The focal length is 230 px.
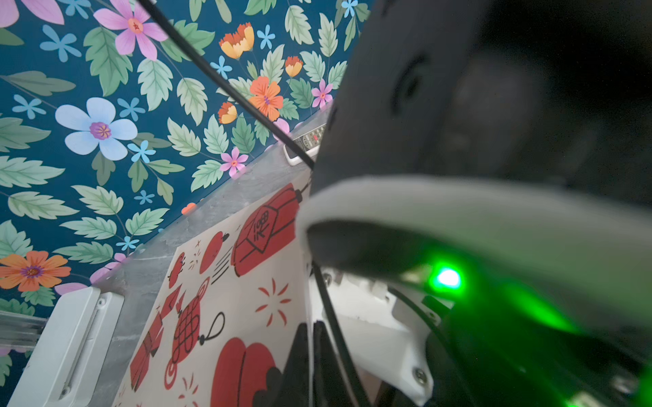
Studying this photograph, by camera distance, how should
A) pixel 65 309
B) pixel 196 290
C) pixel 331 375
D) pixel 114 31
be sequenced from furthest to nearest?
pixel 65 309 > pixel 114 31 > pixel 196 290 > pixel 331 375

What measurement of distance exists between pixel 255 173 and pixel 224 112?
117 millimetres

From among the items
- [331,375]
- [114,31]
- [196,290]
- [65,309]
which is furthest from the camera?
[65,309]

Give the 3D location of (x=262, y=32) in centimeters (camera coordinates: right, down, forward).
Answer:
(-8.6, -27.9, 38.9)

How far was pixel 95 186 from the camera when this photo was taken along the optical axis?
366 mm

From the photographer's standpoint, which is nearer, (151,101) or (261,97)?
(151,101)

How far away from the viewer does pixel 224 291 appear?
0.155 metres

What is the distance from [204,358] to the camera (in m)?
0.137

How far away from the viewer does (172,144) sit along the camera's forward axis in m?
0.400

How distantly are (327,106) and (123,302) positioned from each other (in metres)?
0.525

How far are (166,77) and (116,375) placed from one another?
41.1 centimetres

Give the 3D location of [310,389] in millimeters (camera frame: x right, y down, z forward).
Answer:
(-1, 47, 62)

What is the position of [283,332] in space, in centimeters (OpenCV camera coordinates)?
(-1.4, 5.5, 10.6)

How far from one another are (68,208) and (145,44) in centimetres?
27.0

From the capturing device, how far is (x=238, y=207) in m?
0.419

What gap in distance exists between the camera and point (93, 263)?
1.405 feet

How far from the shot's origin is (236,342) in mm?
123

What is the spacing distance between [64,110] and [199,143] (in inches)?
6.76

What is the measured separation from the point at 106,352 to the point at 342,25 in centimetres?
67.1

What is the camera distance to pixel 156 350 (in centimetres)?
18.8

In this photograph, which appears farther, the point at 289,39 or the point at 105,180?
the point at 289,39

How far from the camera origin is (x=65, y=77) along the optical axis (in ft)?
0.951
